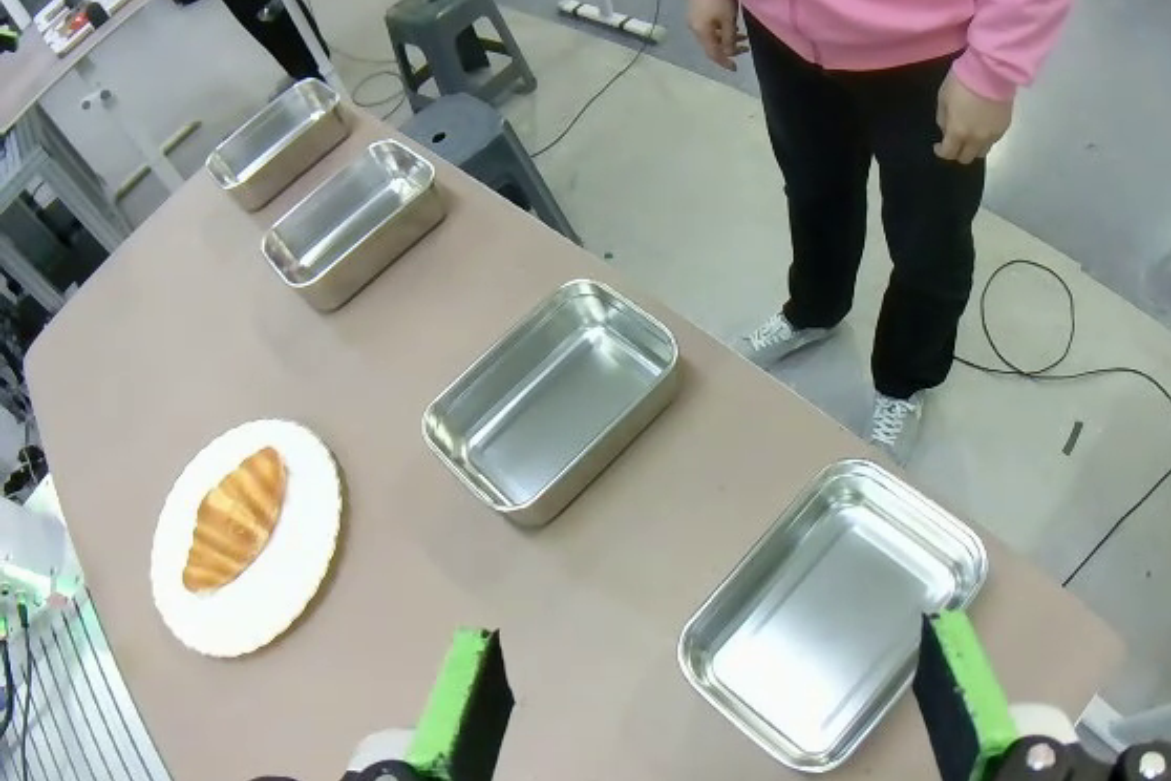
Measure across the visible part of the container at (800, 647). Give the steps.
Actual span ~ 19.0 cm
Edges: (738, 724), (928, 503)
Span in the image = sqrt((928 - 738)**2 + (724 - 503)**2) = 291 px
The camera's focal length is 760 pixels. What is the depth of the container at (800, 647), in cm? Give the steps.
Depth = focal length * actual span / span in the image = 760 * 19.0 / 291 = 49.6 cm
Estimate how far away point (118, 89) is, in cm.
311.4
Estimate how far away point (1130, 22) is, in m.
2.087
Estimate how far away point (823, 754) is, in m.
0.447
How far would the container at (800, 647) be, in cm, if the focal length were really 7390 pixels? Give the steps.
Depth = focal length * actual span / span in the image = 7390 * 19.0 / 291 = 482.5 cm
